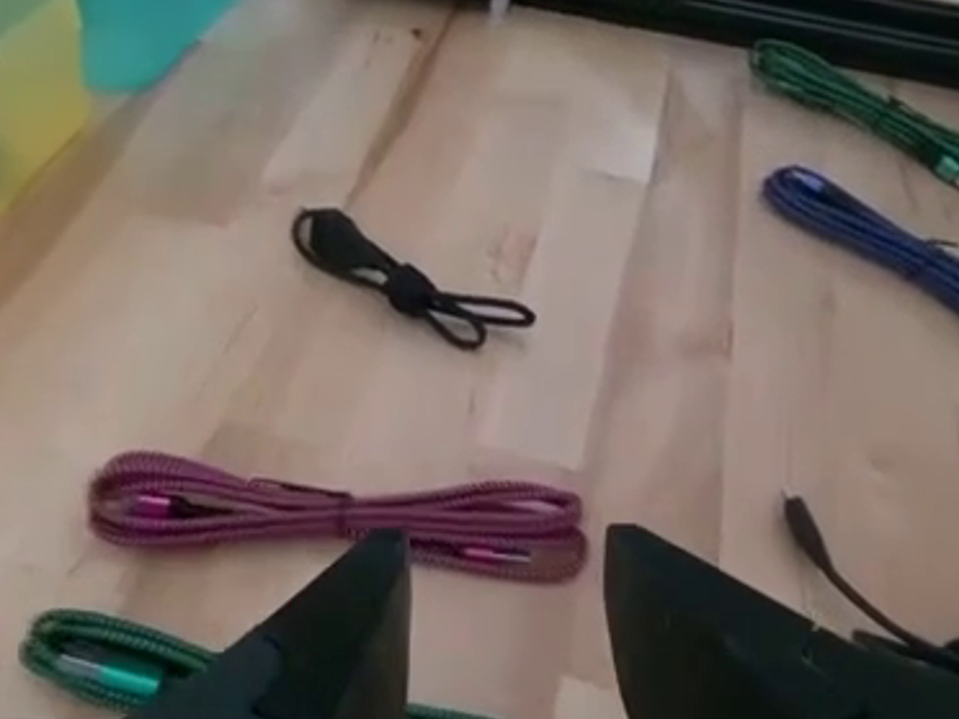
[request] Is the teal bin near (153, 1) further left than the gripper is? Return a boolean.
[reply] true
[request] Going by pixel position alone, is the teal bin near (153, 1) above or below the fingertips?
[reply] above
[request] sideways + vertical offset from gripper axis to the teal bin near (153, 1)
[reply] 159 millimeters to the left, then 114 millimeters up
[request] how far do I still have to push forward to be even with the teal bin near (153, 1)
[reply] 381 millimeters
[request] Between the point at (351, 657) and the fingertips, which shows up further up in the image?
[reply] the fingertips
